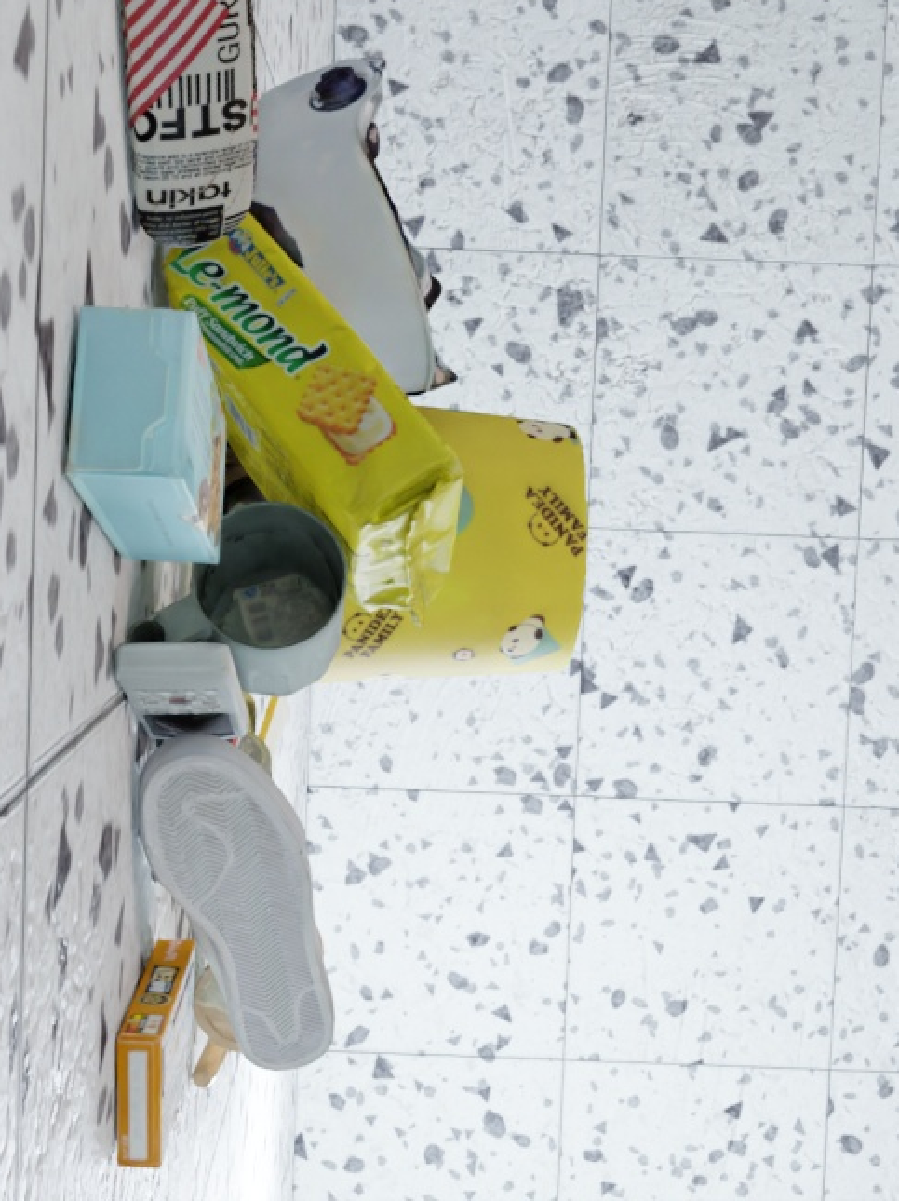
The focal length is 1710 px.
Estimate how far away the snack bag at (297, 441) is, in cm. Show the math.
Opposite edges: (172, 248), (441, 582)
Real span parallel to the image plane ≈ 24.2 cm
Span in the image = sqrt((441 - 172)^2 + (582 - 248)^2) = 429 px
Depth = focal length * real span / span in the image = 1710 * 24.2 / 429 = 96.5 cm
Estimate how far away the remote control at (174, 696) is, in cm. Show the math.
Opposite edges: (120, 690), (243, 690)
Real span parallel to the image plane ≈ 6.5 cm
Span in the image = 243 - 120 = 123 px
Depth = focal length * real span / span in the image = 1710 * 6.5 / 123 = 90.4 cm
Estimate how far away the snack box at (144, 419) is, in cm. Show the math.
Opposite edges: (153, 308), (139, 560)
Real span parallel to the image plane ≈ 11.5 cm
Span in the image = sqrt((153 - 139)^2 + (560 - 308)^2) = 252 px
Depth = focal length * real span / span in the image = 1710 * 11.5 / 252 = 78.0 cm
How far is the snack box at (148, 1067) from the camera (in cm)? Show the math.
Opposite edges: (164, 939), (130, 1167)
Real span parallel to the image plane ≈ 13.2 cm
Span in the image = sqrt((164 - 130)^2 + (1167 - 939)^2) = 231 px
Depth = focal length * real span / span in the image = 1710 * 13.2 / 231 = 97.7 cm
